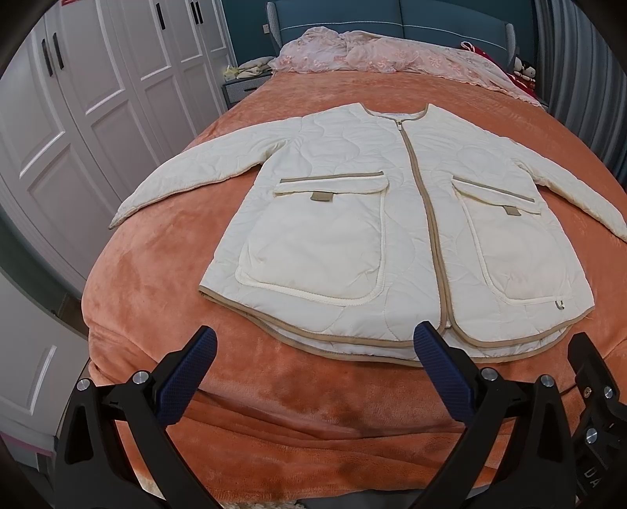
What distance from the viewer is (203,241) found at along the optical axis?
310 millimetres

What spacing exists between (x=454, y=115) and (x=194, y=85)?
158.7 centimetres

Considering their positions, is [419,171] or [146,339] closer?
[146,339]

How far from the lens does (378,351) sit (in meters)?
0.18

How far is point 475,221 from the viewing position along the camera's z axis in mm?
256

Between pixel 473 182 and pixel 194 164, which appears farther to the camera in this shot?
pixel 194 164

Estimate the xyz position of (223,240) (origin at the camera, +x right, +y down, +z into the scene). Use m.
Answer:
(-0.114, -0.017, 0.289)

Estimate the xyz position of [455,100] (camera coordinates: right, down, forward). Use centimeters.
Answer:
(52.9, -57.3, 64.9)

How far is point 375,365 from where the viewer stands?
196mm

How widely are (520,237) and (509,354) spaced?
0.15 metres

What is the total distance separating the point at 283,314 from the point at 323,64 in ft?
4.65

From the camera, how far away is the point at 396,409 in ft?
0.56

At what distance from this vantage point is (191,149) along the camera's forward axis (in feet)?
1.56

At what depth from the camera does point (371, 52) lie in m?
0.99

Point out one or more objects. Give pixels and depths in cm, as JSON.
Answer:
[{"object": "orange bed cover", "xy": [157, 274], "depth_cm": 28.1}, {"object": "cream quilted jacket", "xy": [345, 219], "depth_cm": 27.6}]

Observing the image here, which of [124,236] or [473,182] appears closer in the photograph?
[473,182]

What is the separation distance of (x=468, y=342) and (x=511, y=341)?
5.1 centimetres

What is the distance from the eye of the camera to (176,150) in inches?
46.74
